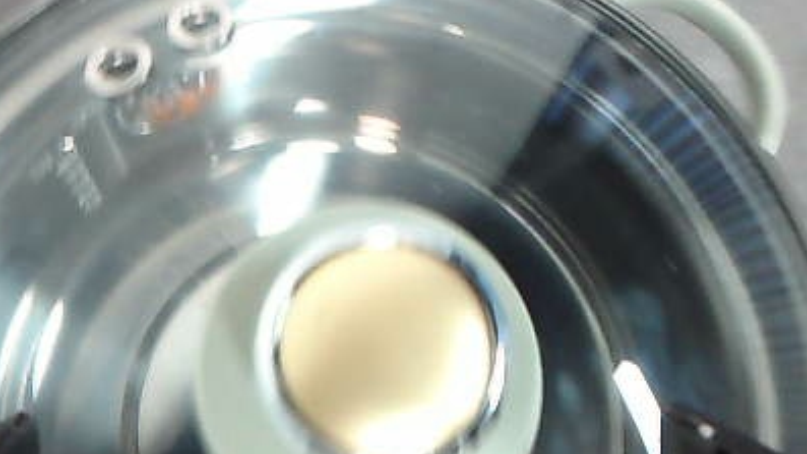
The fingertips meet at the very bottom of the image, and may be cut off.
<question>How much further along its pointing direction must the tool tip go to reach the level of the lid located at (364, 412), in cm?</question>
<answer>Approximately 2.8 centimetres.</answer>
